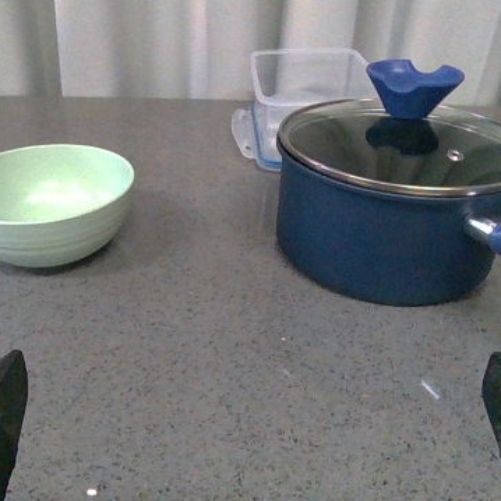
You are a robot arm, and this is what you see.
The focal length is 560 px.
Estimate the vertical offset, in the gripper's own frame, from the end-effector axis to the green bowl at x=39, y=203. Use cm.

Down 13.5 cm.

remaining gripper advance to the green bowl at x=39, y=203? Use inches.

13.4 in.

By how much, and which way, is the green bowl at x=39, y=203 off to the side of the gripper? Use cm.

Left 14.1 cm.

